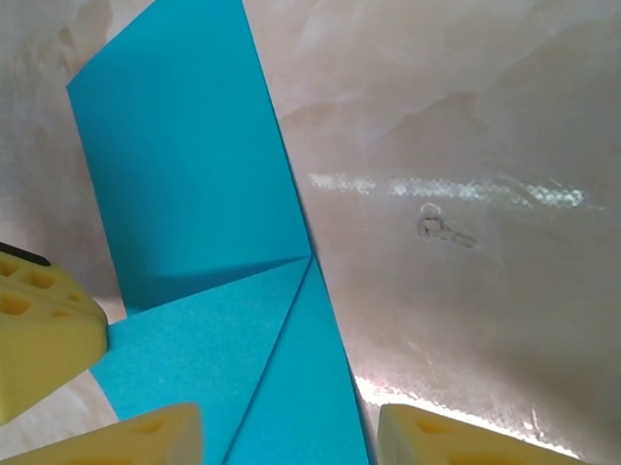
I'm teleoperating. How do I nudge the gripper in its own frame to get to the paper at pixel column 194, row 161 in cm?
3.2 to the left, then 3.1 up, then 8.5 forward
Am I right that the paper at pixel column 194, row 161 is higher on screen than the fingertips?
yes
